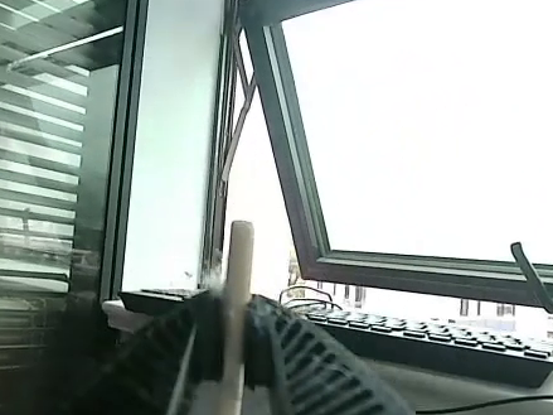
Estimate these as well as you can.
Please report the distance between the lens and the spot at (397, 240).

About 88.0 cm

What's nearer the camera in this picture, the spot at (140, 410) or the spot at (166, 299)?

The spot at (140, 410)

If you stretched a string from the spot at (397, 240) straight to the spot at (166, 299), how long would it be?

About 42.5 cm

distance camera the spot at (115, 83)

About 73.7 cm

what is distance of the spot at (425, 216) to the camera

About 83.4 cm

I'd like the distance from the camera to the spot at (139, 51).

About 72.5 cm

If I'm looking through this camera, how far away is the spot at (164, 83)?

About 75.7 cm

